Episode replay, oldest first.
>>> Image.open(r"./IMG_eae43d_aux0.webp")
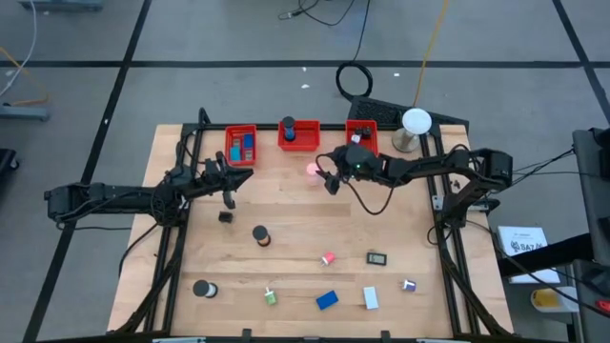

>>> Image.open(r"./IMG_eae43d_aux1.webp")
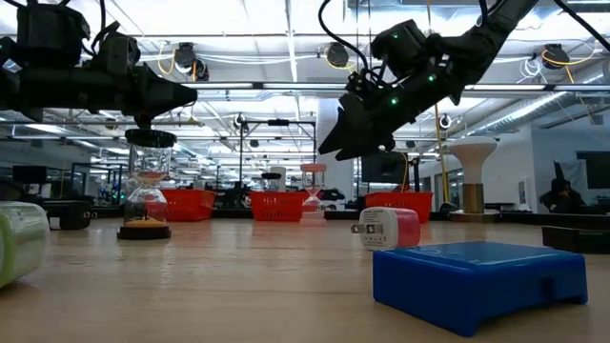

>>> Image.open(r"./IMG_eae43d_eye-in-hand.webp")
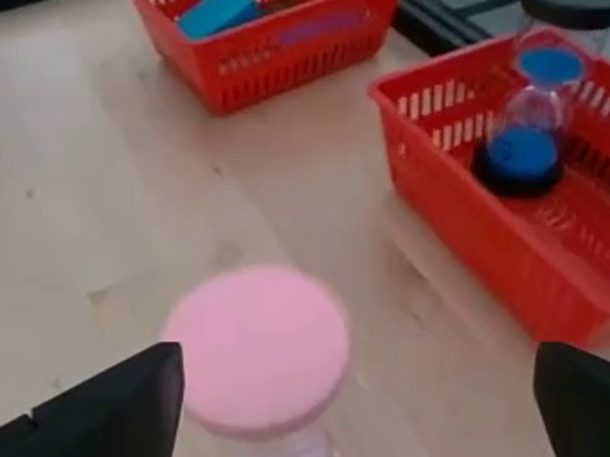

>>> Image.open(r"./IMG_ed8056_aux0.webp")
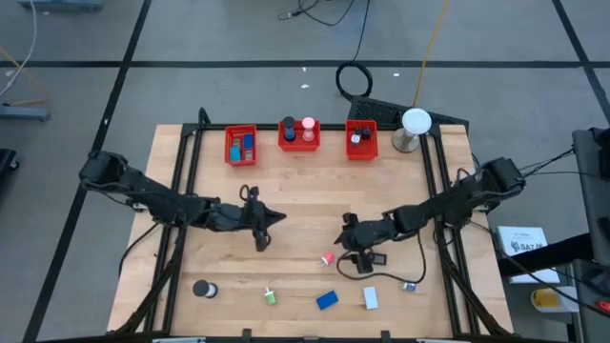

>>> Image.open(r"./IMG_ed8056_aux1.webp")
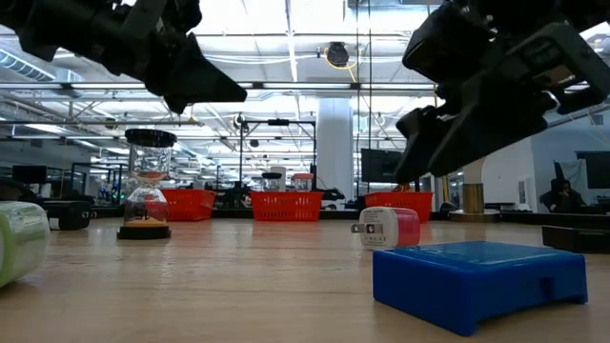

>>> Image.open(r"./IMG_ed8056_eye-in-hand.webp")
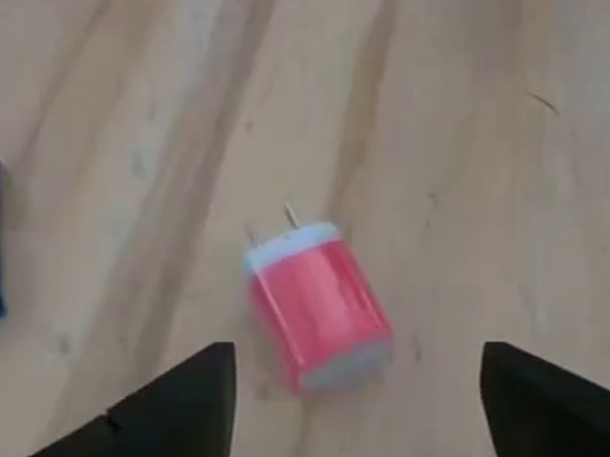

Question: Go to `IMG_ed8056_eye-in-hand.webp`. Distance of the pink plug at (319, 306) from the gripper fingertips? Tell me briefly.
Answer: Close to 3.2 cm.

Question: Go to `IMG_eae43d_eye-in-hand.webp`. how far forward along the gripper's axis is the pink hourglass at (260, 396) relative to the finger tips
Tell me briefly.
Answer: 1.3 cm in the pointing direction.

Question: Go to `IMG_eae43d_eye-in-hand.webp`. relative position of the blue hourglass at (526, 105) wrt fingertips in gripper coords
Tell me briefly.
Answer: 9.5 cm right, 3.1 cm up and 18.8 cm forward, gripper frame.

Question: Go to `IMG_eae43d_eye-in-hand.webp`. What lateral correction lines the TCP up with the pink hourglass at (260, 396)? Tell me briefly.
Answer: I'd say 2.0 cm left.

